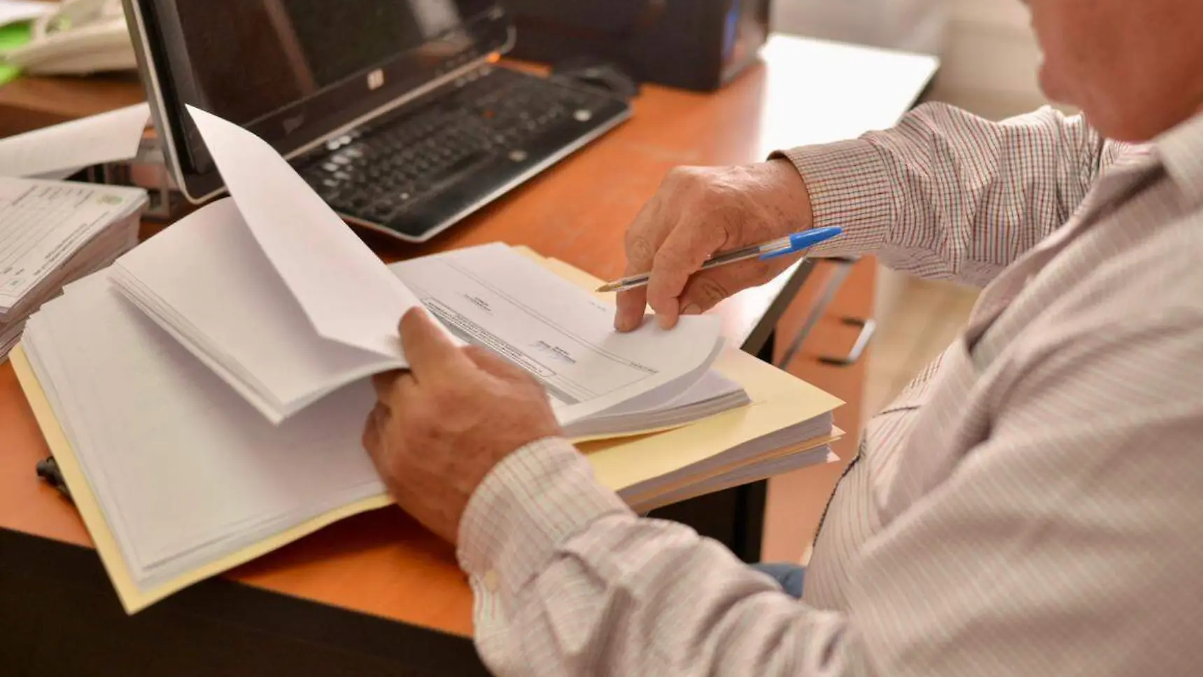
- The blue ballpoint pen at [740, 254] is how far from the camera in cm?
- 109.1 centimeters.
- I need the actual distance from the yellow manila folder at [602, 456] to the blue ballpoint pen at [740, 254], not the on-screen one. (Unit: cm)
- 19.1 centimeters.
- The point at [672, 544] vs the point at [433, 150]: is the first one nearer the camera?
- Yes.
